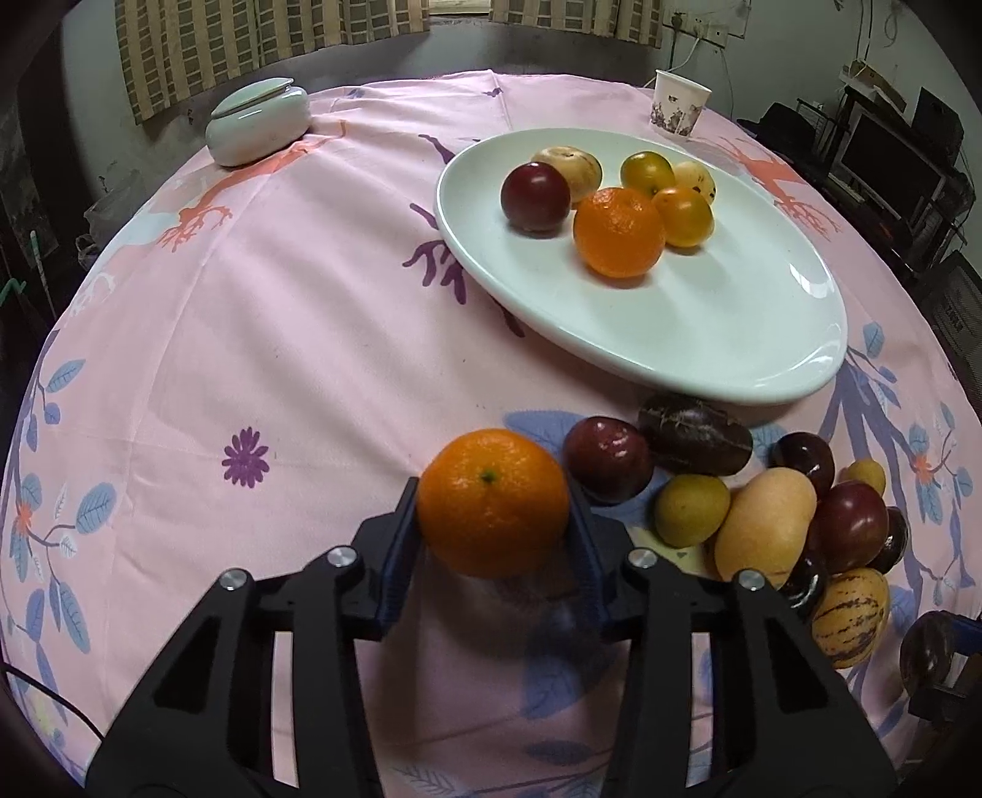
estimated depth of the white plate at 741,320: 17.3 cm.
nearest pick (the paper cup at 680,100, the orange at 492,499): The orange.
object width the orange at 492,499: 4.2 cm.
